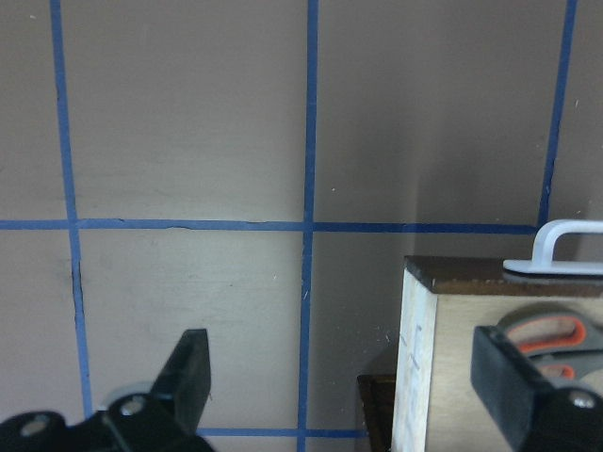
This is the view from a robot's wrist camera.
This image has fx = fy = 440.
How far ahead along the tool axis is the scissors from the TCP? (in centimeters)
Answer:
16.5 centimeters
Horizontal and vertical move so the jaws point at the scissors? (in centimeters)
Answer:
17.7 centimeters to the right; 8.6 centimeters down
